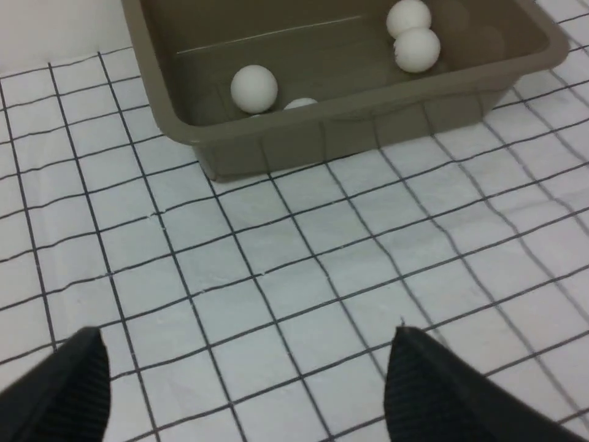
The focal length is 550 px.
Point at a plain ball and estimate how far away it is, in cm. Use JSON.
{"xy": [254, 85], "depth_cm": 45.8}
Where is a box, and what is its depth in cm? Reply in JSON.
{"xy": [317, 40], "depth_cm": 53.3}
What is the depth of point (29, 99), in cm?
49.8
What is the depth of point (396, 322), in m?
0.37
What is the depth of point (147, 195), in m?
0.44
